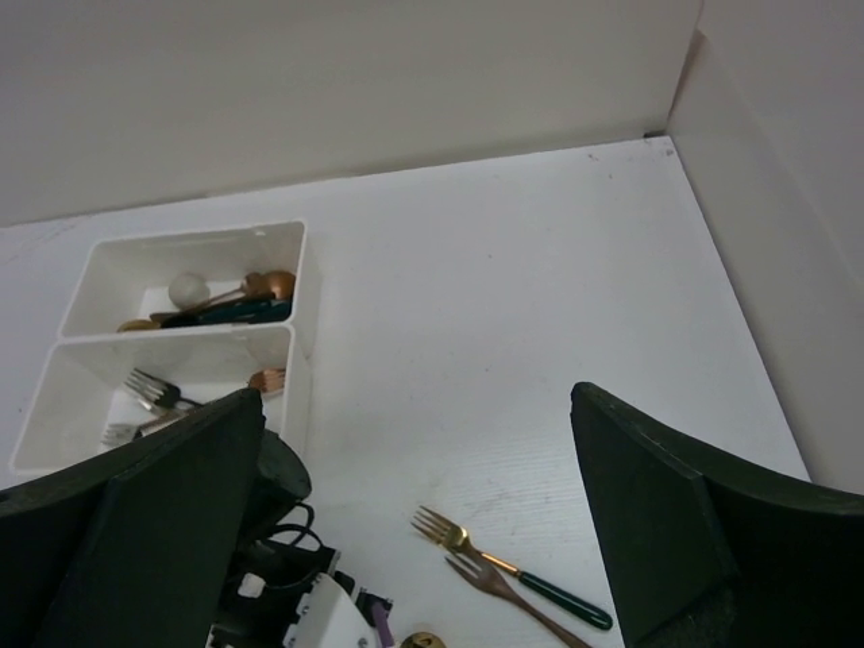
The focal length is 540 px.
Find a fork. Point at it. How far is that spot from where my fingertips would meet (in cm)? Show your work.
Where the fingertips would meet: pixel (415, 397), depth ≈ 14.9 cm
Fork: pixel (429, 523), depth ≈ 50.6 cm
Ahead = object depth - fingertip depth = 50.6 - 14.9 = 35.7 cm
Right of the fingertips ≈ 0.1 cm
Down from the fingertips ≈ 16.6 cm
Total distance = √(ahead² + right² + down²) = √(35.7² + 0.1² + 16.6²) = 39.4 cm
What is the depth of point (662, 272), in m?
0.613
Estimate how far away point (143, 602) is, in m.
0.088
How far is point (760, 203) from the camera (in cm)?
53.0
